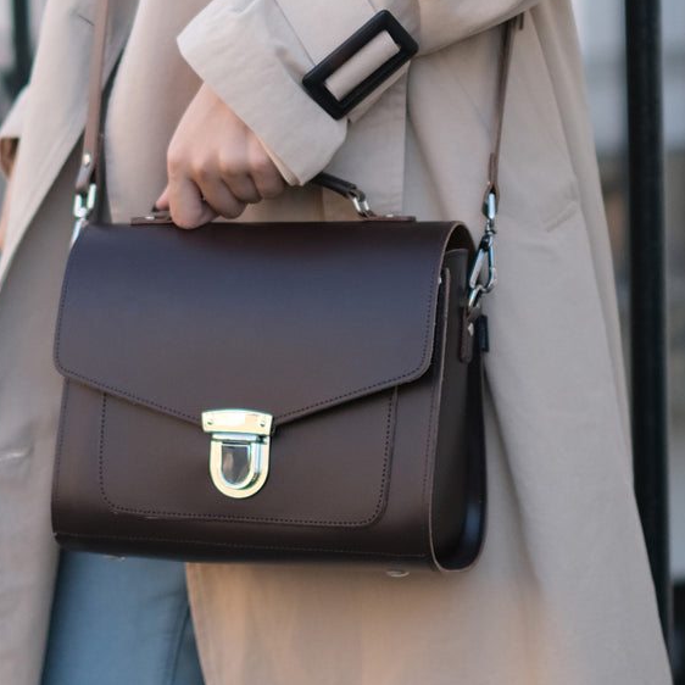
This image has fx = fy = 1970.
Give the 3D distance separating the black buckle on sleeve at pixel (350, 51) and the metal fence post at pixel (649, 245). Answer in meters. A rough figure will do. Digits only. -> 0.3
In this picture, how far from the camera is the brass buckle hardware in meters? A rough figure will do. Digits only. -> 1.2
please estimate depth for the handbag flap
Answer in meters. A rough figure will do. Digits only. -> 1.2
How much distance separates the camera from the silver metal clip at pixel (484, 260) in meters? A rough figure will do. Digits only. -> 1.2
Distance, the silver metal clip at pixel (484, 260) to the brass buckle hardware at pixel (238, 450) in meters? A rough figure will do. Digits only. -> 0.2
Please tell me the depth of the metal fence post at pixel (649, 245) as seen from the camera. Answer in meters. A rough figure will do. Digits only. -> 1.4
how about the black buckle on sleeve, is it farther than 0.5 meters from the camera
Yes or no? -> yes
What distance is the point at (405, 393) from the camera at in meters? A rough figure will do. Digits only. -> 1.2
